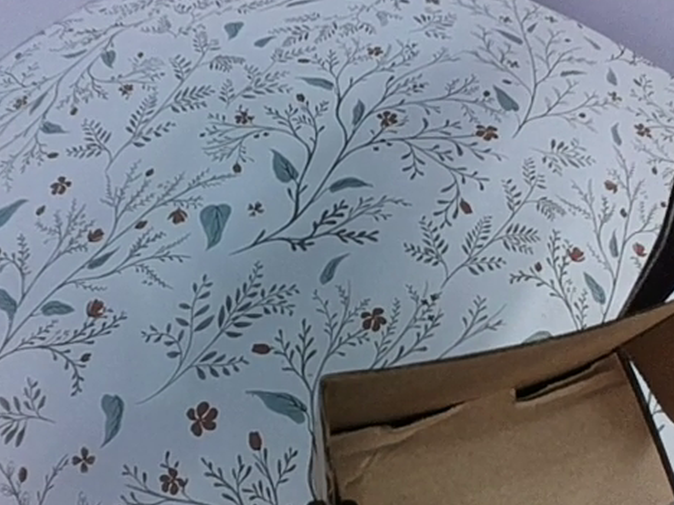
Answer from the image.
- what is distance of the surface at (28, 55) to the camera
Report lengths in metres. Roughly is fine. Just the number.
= 0.40
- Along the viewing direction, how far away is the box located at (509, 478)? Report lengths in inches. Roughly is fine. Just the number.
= 5
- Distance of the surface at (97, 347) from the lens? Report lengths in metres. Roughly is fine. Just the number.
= 0.25
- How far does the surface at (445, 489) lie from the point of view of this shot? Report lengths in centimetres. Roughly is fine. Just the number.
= 12
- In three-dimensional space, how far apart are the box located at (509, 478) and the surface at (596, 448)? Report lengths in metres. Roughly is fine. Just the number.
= 0.03
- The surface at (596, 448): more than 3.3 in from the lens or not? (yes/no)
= yes
